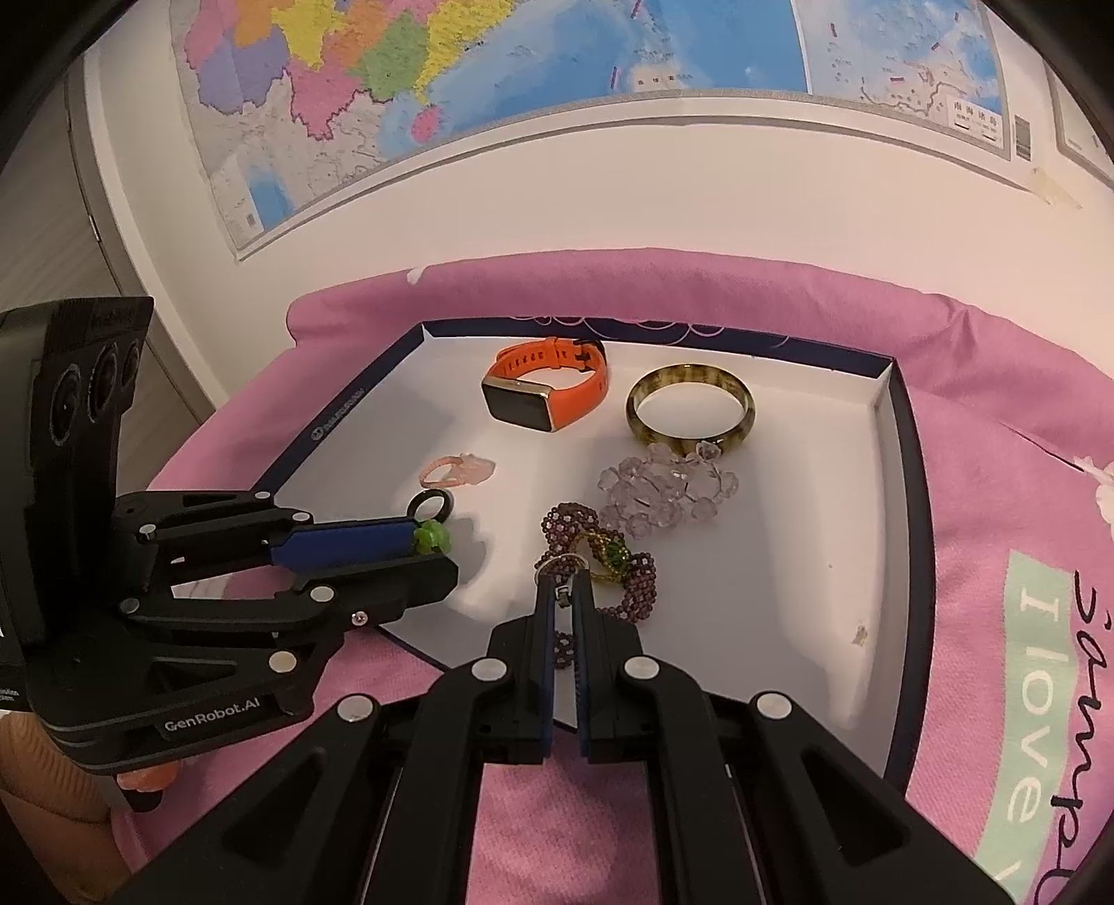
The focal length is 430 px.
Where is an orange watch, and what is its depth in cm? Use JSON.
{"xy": [516, 400], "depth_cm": 20.6}
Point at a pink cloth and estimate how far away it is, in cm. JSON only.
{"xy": [582, 809], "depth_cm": 10.0}
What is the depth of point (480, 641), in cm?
14.5
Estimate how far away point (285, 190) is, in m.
0.345
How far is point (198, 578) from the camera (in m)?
0.111
